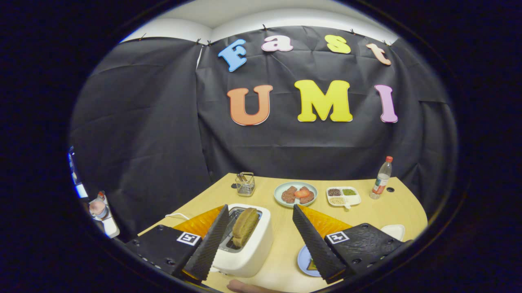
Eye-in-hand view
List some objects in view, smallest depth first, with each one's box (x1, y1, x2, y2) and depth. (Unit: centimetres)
1. bread slice: [232, 208, 259, 248]; 18.7 cm
2. white divided dish: [326, 186, 361, 209]; 44.4 cm
3. brown meat patty: [281, 186, 297, 203]; 55.0 cm
4. metal wire basket: [235, 172, 255, 197]; 56.3 cm
5. blue plate: [274, 181, 318, 208]; 60.1 cm
6. yellow letter: [294, 80, 353, 122]; 66.7 cm
7. blue letter: [218, 39, 247, 72]; 74.2 cm
8. orange letter: [227, 85, 273, 126]; 84.1 cm

